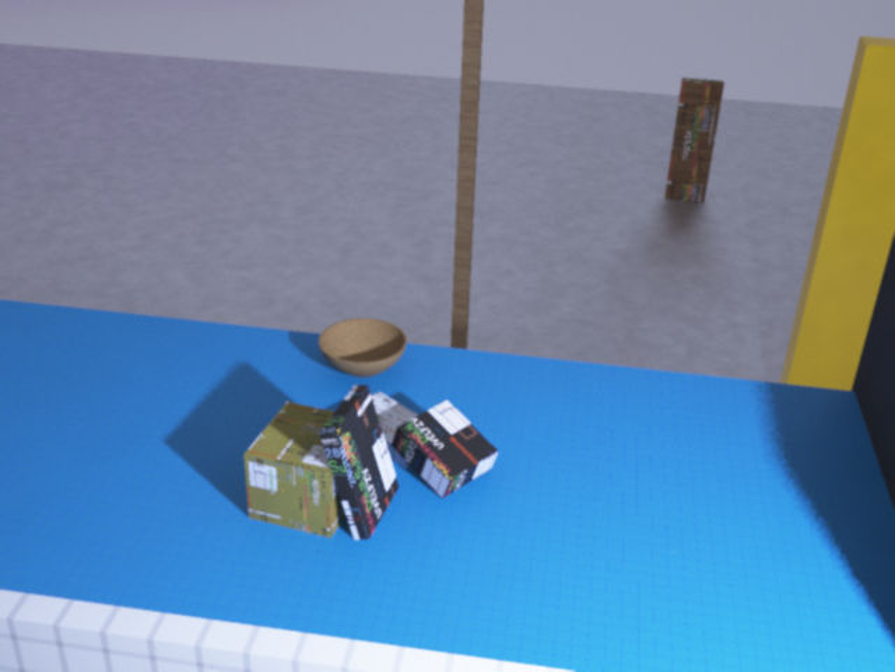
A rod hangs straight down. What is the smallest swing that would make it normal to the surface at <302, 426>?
Approx. 0°.
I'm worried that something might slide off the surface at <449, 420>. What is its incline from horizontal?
Approx. 18°.
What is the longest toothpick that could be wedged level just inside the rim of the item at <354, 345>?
Approx. 4.1 inches.
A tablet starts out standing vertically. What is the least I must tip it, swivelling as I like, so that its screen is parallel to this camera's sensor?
Approx. 30°.
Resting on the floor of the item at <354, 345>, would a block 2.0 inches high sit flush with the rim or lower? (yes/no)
No.
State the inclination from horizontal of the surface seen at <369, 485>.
Approx. 74°.
